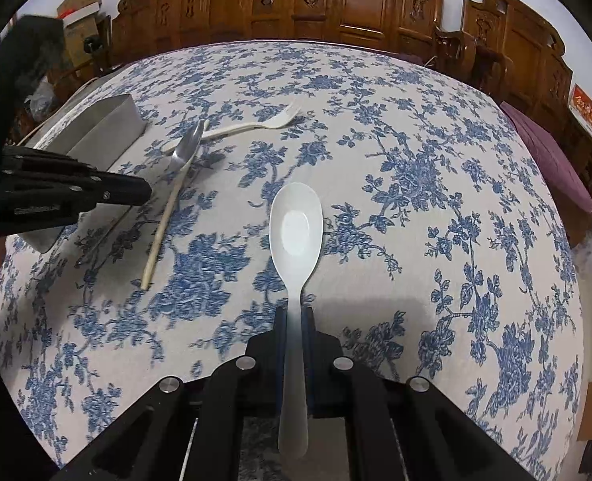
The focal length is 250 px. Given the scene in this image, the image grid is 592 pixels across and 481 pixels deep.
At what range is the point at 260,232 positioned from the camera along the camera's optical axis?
0.531ft

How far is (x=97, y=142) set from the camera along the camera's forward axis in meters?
0.184

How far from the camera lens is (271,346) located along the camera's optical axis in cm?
8.8

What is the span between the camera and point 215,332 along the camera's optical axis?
0.415ft

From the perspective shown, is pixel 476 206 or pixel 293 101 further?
pixel 293 101

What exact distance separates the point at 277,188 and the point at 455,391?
186mm

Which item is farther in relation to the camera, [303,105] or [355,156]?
[303,105]

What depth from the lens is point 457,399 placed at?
10.0 centimetres

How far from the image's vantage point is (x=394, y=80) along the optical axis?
0.326 metres

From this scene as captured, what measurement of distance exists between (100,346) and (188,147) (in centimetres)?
16.1

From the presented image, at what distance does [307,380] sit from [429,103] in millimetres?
388

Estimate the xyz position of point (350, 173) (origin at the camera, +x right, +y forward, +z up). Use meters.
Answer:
(0.044, 0.192, 0.055)

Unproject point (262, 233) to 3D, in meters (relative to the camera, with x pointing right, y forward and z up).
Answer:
(-0.022, 0.161, 0.005)

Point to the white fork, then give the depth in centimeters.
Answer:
[250,126], 23.0 centimeters

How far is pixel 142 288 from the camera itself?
13.9 centimetres

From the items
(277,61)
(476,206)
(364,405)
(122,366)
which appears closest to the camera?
(364,405)

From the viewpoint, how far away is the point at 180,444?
4.6 cm
